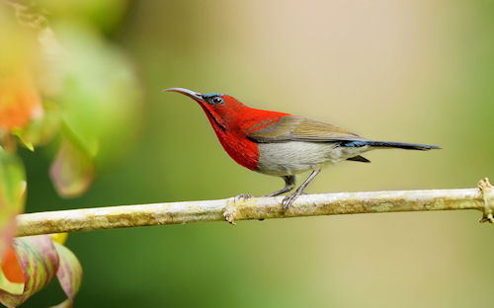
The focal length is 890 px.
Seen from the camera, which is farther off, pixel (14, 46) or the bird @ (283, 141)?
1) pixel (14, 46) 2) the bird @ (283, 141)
2
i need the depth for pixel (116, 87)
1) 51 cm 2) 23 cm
2
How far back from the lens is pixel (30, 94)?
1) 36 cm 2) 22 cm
2
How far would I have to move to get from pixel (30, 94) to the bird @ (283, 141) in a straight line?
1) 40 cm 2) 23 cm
2
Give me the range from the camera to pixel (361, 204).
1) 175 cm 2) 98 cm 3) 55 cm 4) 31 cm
4
